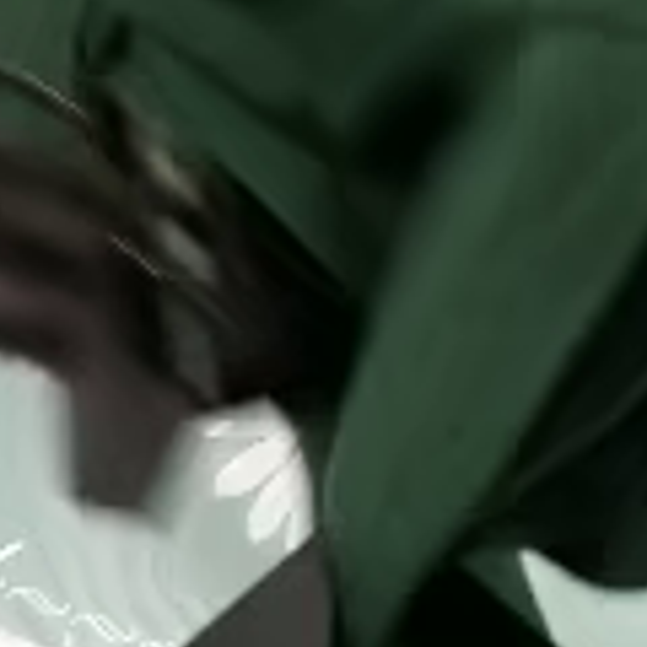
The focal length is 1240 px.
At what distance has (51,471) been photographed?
0.535 meters

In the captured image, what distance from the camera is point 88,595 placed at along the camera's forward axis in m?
0.531

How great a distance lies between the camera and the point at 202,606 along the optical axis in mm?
506

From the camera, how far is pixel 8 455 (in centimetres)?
54.4

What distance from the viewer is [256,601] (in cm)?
16.1

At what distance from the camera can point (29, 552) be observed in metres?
0.544

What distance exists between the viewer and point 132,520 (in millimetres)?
519

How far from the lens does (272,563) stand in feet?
1.606

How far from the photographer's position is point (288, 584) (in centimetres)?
16.3

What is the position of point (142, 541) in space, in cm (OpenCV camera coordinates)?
(-7.5, 9.1, 51.7)

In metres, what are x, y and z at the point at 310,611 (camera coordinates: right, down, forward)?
(-0.002, 0.036, 0.155)
